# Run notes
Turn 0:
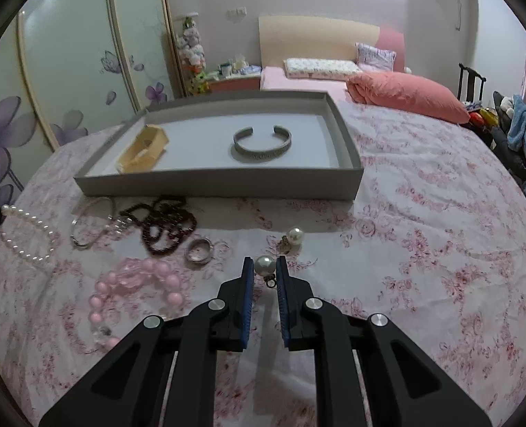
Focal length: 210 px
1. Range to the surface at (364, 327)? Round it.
Close to 7 centimetres.
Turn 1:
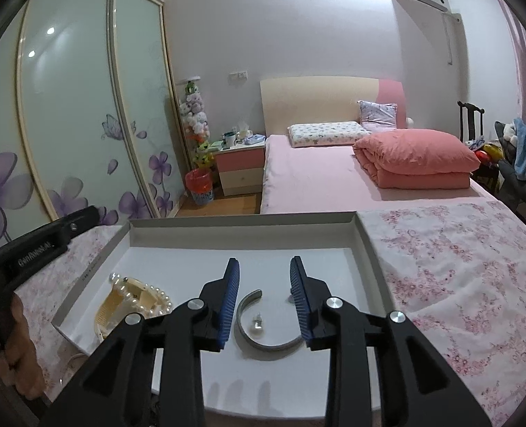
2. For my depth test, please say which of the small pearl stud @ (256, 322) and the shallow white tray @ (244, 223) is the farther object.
The shallow white tray, by depth.
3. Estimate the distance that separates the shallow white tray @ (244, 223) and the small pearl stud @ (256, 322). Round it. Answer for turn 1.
Straight line: 13 centimetres.
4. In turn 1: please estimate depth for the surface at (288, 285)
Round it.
Depth: 20 centimetres.
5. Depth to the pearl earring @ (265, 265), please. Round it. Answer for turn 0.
Approximately 13 centimetres.
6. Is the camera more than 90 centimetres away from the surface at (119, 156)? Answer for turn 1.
Yes.
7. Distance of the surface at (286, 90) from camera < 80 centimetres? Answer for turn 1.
No.
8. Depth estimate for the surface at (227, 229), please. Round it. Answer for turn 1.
It's roughly 27 centimetres from the lens.
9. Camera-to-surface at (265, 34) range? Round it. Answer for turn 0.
Somewhere near 146 centimetres.
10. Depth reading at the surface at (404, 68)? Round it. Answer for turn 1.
148 centimetres, roughly.
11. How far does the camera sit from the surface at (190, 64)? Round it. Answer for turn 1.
Its depth is about 166 centimetres.
